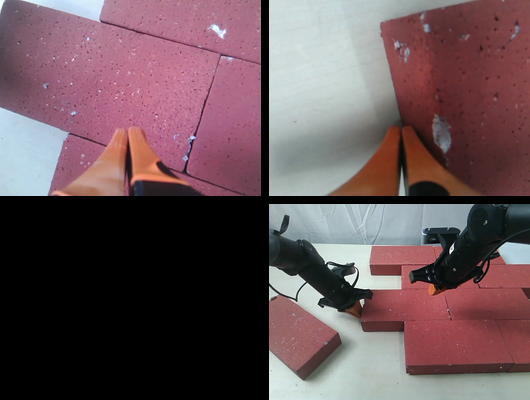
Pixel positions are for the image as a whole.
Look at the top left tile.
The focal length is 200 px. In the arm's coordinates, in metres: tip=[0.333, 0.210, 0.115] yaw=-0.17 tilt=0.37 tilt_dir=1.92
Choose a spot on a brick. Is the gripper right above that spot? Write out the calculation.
Brick: at (122, 77)
Going straight down, the gripper lands at: (143, 118)
Gap right in the image: about -0.023 m
Gap up in the image: about 0.040 m
Image right, in the arm's axes = (cos(yaw), sin(yaw)) = (cos(-0.17), sin(-0.17)) = (0.986, -0.169)
Image up, in the arm's axes = (-sin(yaw), cos(yaw)) = (0.169, 0.986)
Move = gap right * image right + gap up * image up = -0.023 * (0.986, -0.169) + 0.040 * (0.169, 0.986) = (-0.016, 0.043) m
Goal = tip + move = (0.333, 0.210) + (-0.016, 0.043) = (0.317, 0.253) m
Distance to move = sqrt((-0.016)^2 + 0.043^2) = 0.046 m
Lined up (within 0.02 m)? 0.046 >= 0.02, so no
